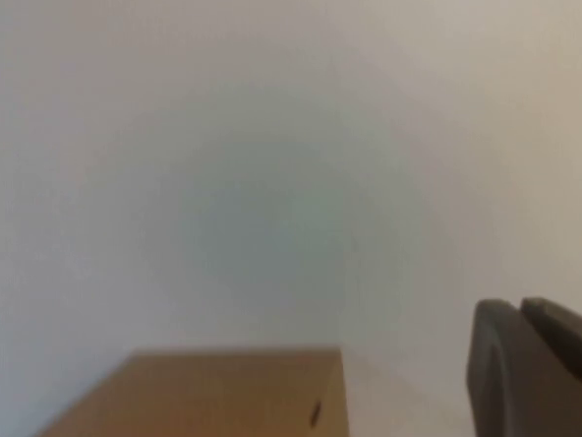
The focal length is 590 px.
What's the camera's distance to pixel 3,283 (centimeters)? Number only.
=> 71.2
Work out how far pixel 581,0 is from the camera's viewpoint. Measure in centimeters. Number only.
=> 53.6
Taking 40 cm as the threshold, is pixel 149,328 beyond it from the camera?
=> Yes.
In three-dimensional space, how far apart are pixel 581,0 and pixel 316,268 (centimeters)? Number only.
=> 35.6
